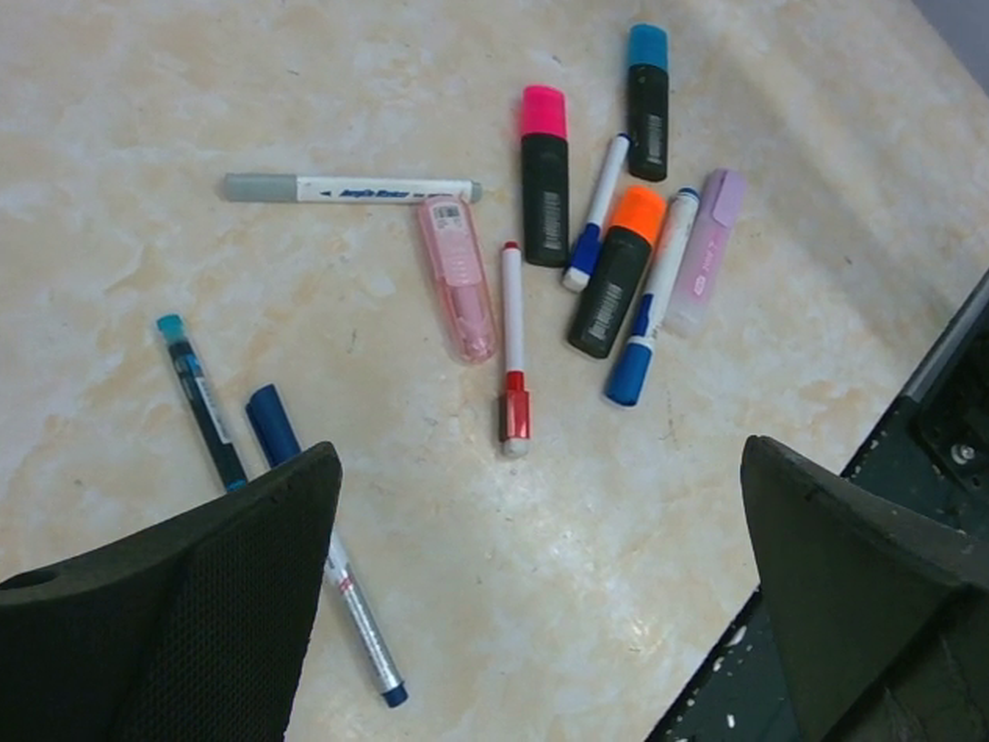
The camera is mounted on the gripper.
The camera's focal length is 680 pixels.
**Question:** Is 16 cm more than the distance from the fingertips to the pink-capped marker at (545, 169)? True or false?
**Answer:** false

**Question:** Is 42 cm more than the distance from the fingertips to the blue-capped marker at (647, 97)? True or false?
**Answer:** true

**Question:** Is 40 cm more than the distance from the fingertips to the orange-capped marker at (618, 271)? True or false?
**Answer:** true

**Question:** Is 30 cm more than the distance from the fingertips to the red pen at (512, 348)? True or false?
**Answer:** true

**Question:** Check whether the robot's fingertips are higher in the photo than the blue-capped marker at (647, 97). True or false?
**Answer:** false

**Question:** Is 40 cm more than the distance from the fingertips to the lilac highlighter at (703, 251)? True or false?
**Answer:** true

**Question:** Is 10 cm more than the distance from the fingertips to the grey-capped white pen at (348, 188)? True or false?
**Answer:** false

